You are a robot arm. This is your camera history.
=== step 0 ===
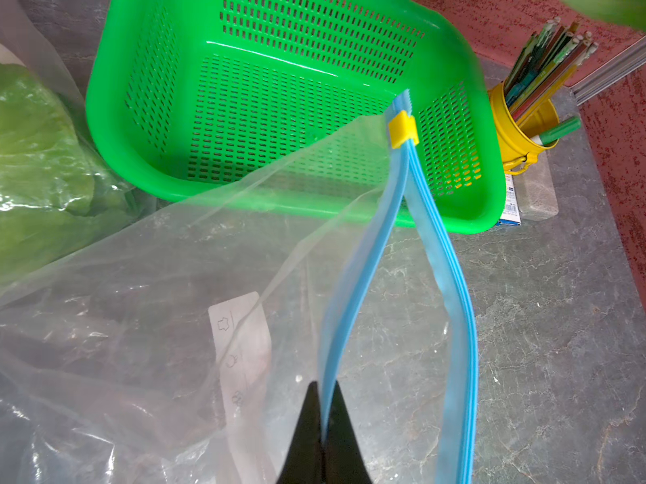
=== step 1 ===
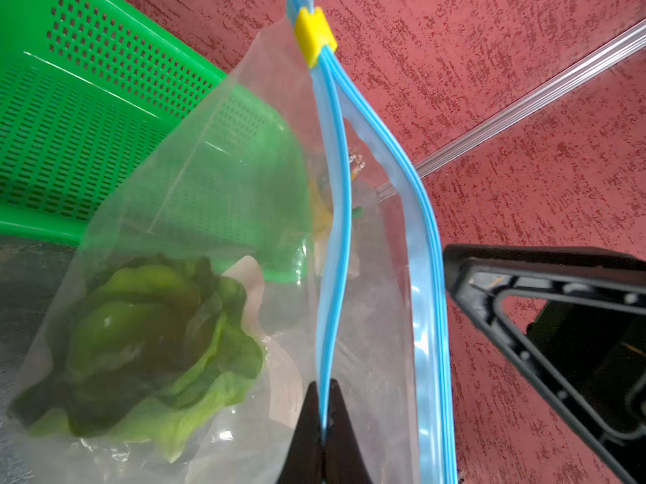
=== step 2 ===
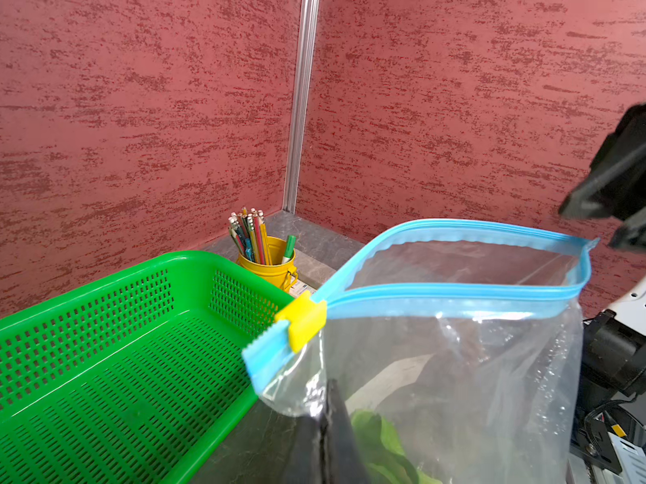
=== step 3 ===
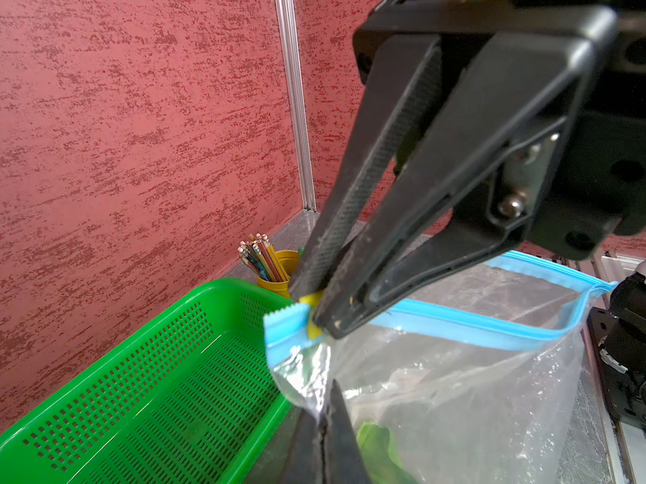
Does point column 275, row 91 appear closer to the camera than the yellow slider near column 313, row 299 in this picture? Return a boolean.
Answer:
False
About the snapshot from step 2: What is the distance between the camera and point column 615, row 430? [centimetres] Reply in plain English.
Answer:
Somewhere near 42.1cm.
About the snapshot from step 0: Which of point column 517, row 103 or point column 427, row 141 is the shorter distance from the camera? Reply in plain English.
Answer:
Point column 517, row 103, I think.
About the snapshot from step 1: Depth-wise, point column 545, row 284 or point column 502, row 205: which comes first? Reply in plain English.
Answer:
Point column 545, row 284 is nearer the lens.
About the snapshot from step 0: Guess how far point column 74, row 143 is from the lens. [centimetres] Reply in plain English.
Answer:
Approximately 16.7cm.
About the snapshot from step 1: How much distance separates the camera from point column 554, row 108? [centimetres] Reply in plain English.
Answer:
Roughly 65.0cm from the viewpoint.
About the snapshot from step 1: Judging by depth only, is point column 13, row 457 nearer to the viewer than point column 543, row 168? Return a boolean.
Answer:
True
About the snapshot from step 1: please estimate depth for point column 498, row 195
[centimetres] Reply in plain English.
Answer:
It's roughly 69.9cm from the lens.
